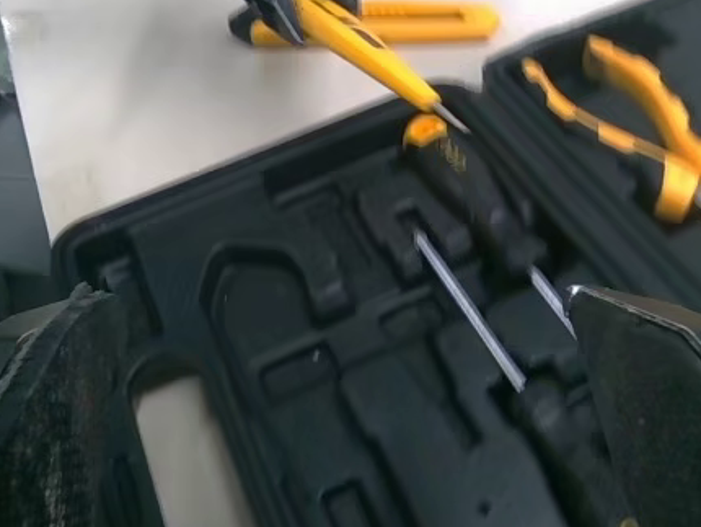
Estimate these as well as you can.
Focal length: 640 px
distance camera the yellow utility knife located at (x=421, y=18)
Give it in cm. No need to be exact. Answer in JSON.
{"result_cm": 35}
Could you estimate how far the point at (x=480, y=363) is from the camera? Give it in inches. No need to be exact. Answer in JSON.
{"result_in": 9}
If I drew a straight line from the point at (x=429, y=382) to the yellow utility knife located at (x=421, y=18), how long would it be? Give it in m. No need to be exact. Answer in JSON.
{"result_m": 0.21}
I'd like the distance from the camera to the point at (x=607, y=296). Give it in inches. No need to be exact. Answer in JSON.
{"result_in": 4}
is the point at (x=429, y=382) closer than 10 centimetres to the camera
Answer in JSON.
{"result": false}
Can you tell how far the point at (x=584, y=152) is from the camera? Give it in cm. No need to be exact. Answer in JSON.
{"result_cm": 26}
